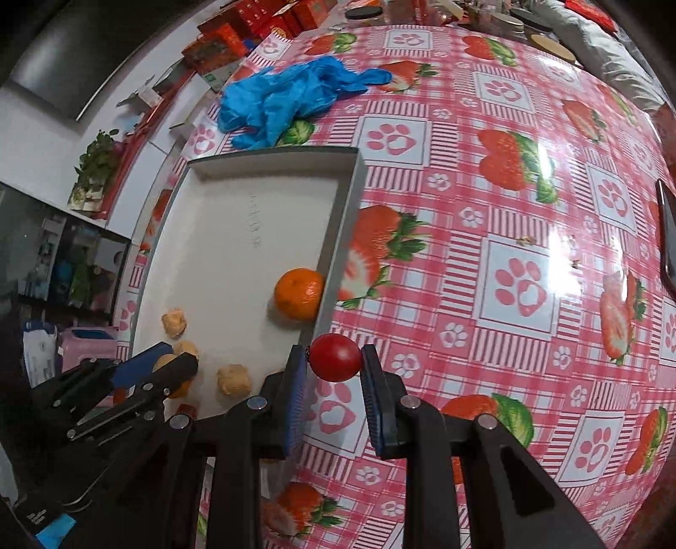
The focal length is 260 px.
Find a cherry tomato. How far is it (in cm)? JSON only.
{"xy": [334, 357], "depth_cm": 11.1}
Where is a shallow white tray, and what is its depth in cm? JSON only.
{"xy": [245, 218], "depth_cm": 24.2}
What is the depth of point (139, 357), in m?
0.148
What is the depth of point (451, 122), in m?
0.204
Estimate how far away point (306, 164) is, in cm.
22.2
